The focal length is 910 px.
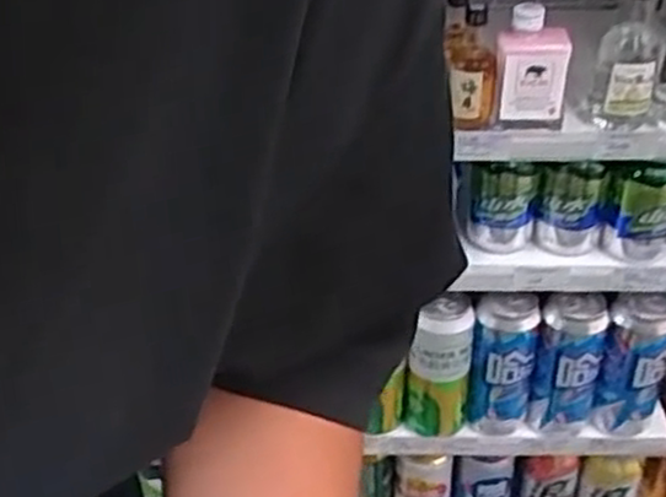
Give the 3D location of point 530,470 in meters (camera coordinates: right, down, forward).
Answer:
(0.231, 0.261, 1.077)

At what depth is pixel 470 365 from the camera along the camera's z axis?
3.072 feet

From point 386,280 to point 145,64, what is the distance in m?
0.160

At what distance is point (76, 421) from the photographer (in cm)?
24.7

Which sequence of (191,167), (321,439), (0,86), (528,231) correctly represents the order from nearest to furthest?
1. (0,86)
2. (191,167)
3. (321,439)
4. (528,231)

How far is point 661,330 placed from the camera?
912 mm

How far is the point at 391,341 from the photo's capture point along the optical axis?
421 millimetres

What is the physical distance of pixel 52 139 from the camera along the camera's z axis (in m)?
0.212

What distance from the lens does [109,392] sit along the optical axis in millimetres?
249

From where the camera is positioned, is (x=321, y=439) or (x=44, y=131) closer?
(x=44, y=131)

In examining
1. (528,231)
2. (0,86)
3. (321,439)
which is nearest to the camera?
(0,86)

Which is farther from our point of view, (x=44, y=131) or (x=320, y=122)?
(x=320, y=122)

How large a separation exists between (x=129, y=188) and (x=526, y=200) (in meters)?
0.727

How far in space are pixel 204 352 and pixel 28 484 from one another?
0.204 feet

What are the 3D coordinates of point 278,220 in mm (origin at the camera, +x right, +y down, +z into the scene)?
(-17, -9, 276)

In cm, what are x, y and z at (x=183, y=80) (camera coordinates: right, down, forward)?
(-3.8, -4.2, 22.9)

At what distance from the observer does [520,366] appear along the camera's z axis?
0.926 m

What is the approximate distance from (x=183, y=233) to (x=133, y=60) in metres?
0.051

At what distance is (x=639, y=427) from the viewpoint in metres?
0.967

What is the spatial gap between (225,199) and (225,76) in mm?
35

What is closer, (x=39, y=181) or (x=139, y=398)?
(x=39, y=181)

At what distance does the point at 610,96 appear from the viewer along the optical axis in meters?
0.802

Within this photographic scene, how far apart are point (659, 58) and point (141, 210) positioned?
2.170 ft
